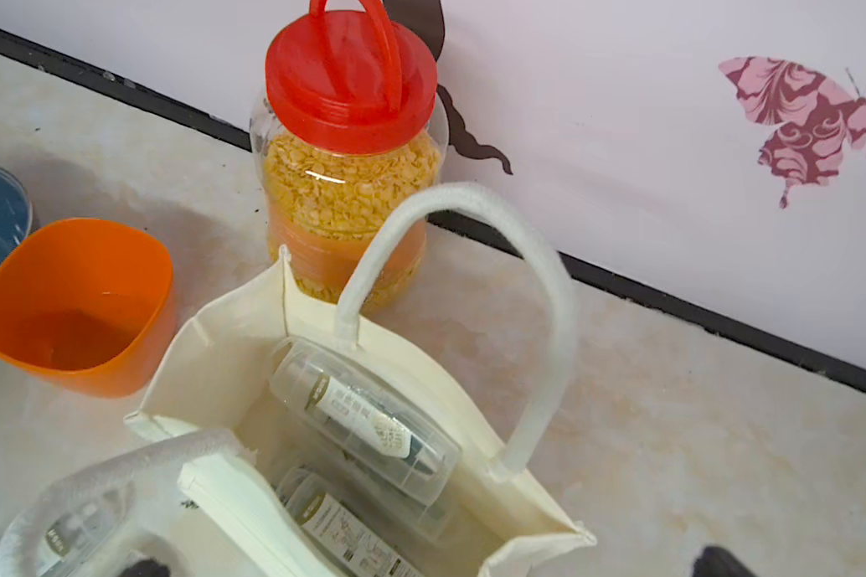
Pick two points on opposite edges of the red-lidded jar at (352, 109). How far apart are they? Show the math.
Real size ≈ 15.1 cm
Edges: (268, 209), (416, 35)
Size in the image = sqrt((416 - 268)^2 + (209 - 35)^2) = 228 px
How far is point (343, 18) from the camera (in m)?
0.371
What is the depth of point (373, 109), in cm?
33.2
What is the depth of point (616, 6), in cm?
41.1
